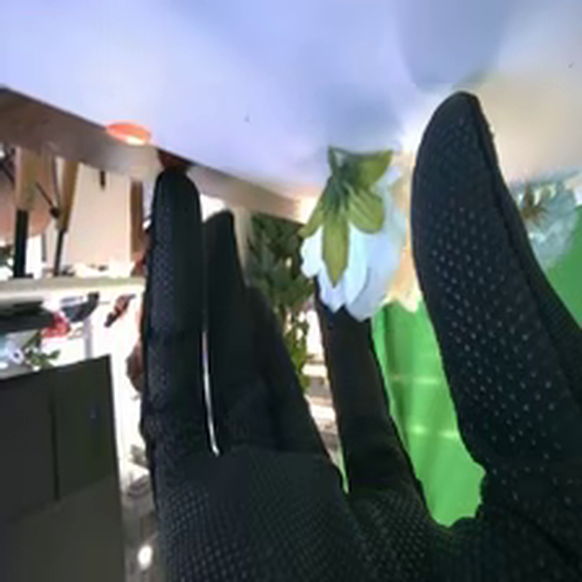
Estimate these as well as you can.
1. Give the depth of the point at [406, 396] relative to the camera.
Estimated at 117.7cm.
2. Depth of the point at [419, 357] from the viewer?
I'd estimate 115.0cm.
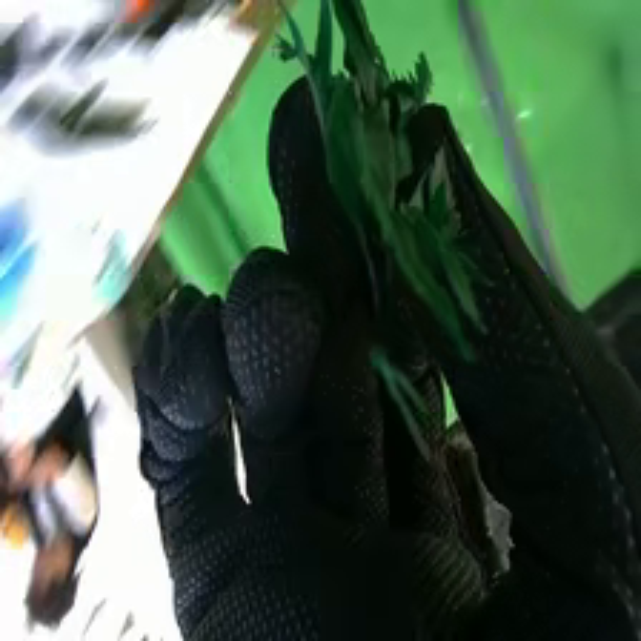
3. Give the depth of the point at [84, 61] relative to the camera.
Estimated at 16.4cm.
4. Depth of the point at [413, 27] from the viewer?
I'd estimate 107.9cm.
